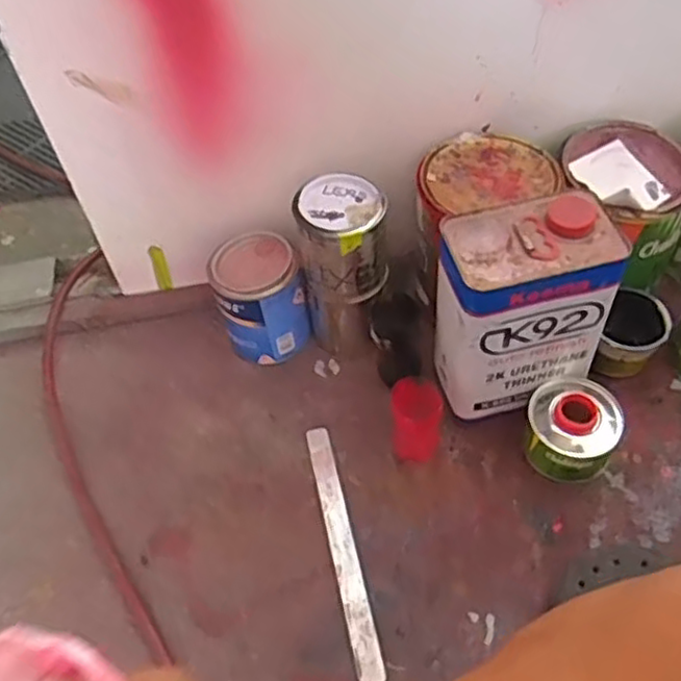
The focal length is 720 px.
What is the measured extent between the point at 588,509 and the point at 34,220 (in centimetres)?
91.5

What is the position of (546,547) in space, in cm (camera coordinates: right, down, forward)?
(21.9, 22.0, 75.8)

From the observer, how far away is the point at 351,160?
891 mm

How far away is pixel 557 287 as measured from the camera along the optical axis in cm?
67.6

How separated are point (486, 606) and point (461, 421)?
0.21 m

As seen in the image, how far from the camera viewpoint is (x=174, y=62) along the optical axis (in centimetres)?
75.6

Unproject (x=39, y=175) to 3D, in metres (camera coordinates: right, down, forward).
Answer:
(-0.493, -0.271, 1.196)

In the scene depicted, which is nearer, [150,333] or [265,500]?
[265,500]

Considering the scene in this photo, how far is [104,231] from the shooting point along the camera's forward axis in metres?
0.90

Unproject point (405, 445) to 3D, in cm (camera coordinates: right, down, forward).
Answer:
(7.2, 11.6, 79.5)

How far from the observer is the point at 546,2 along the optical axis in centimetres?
76.1

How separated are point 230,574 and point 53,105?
52.5 centimetres

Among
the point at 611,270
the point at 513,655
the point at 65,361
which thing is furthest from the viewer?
the point at 65,361

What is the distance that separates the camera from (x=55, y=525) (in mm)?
818

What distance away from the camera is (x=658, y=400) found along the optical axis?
2.771ft

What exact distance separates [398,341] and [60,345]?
1.492 feet

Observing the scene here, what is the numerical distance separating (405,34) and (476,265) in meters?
0.29

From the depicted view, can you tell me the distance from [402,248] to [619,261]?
1.243ft

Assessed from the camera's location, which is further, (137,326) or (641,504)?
(137,326)

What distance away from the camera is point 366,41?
2.578ft

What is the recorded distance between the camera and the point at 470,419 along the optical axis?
0.83 m

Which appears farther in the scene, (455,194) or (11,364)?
(11,364)

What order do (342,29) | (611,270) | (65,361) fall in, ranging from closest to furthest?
(611,270) → (342,29) → (65,361)
